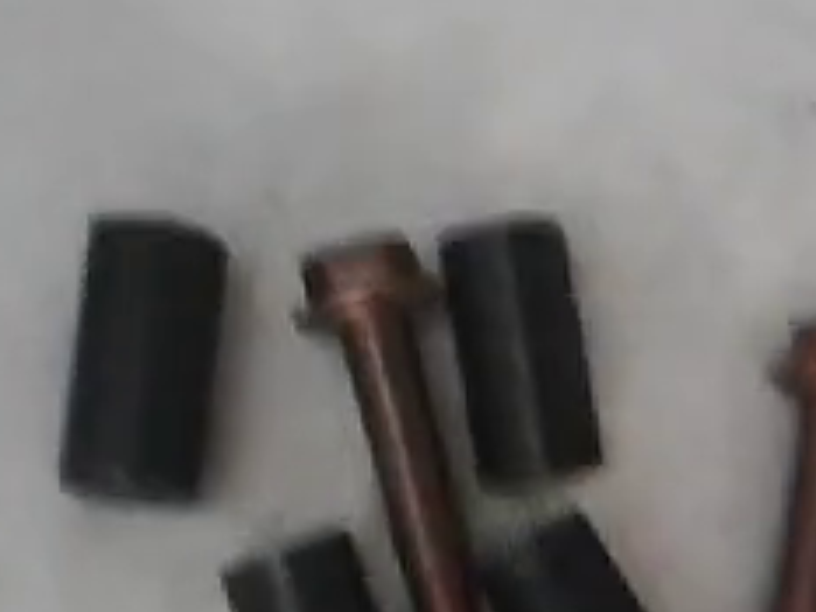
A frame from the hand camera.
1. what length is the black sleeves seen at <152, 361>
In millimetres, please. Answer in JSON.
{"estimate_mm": 36}
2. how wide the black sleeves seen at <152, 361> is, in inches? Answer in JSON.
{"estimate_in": 0.7}
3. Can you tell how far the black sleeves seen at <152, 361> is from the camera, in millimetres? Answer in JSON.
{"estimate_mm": 213}
